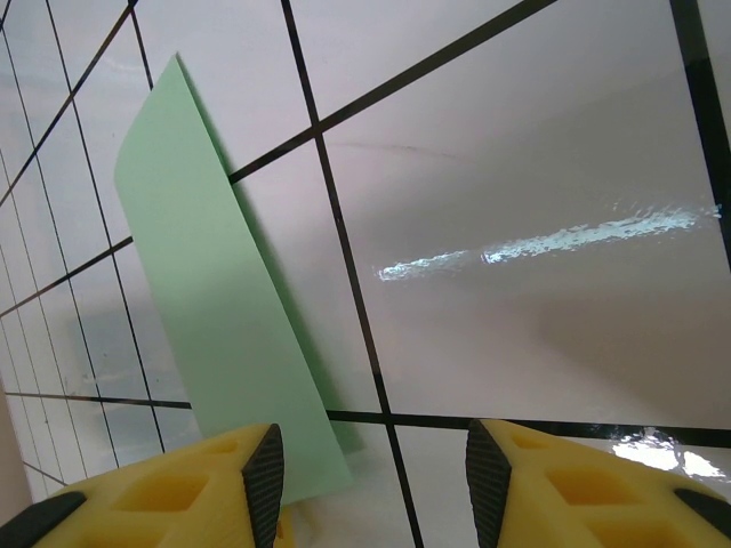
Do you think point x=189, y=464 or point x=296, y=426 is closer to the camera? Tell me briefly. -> Going with point x=189, y=464.
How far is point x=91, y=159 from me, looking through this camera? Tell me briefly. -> 27.9 centimeters or so.
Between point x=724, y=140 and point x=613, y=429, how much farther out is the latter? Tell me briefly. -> Roughly 2.2 centimeters farther from the camera.
